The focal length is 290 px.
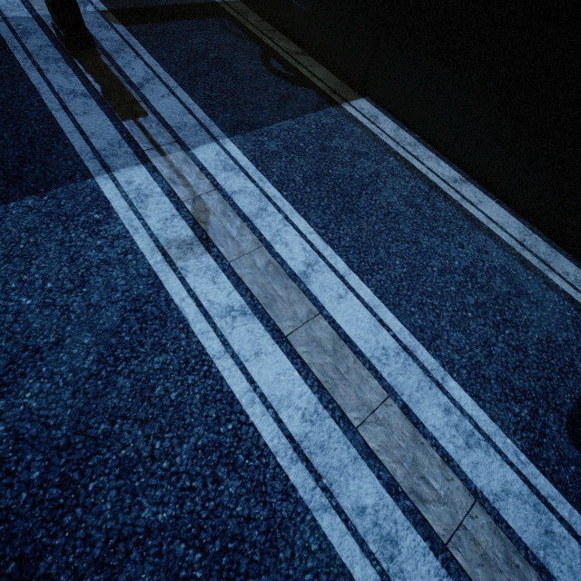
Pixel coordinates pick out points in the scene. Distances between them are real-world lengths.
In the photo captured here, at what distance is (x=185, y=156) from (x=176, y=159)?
156 mm

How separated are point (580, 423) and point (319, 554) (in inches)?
139

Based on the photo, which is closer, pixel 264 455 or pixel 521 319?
pixel 264 455

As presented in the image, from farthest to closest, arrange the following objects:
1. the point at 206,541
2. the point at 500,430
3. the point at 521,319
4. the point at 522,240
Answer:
the point at 522,240 > the point at 521,319 > the point at 500,430 > the point at 206,541

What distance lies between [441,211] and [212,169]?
397 centimetres

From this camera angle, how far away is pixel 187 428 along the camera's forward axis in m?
2.87

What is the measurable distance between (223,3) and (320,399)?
1029cm

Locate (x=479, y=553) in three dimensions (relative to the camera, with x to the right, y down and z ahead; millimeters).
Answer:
(1787, 2481, 2742)

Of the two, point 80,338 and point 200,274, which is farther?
point 200,274

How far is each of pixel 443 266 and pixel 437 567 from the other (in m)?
3.57

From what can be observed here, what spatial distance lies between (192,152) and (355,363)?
165 inches

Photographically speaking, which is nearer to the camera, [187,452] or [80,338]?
[187,452]

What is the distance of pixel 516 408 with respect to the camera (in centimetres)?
353

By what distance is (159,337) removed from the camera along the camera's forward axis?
325 centimetres

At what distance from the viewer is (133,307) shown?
3371mm

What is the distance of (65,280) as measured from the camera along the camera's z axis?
3.40 meters

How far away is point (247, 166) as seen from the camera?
484 centimetres

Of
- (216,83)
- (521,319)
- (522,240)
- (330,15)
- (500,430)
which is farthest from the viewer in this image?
(330,15)

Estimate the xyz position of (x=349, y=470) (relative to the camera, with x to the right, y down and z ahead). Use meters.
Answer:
(0.59, 1.81, 2.92)

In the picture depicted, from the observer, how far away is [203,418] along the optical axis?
2930 mm

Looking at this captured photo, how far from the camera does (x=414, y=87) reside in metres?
5.77

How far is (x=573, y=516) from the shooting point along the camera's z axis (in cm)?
304

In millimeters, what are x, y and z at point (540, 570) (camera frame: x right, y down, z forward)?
(2403, 2691, 2791)
